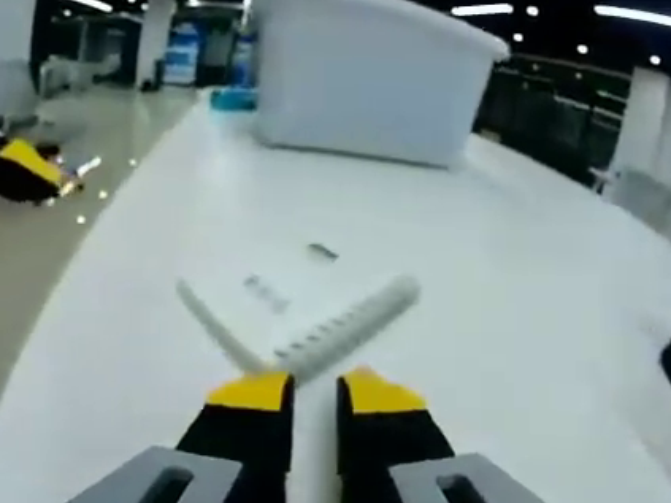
Point 495,229 has a depth from the camera of 0.35 metres.
The Euclidean distance from the worktop @ 505,302 to the notepad @ 299,326 measures 0.15 metres.
Point 195,157 lies at roughly 0.36 metres from the camera.
The 3D distance between point 219,441 and point 527,421 comes to 0.14 metres.
From the lens, the notepad @ 299,326 is about 0.15 metres away.
The camera is separated from the worktop @ 505,302 by 0.22 metres.
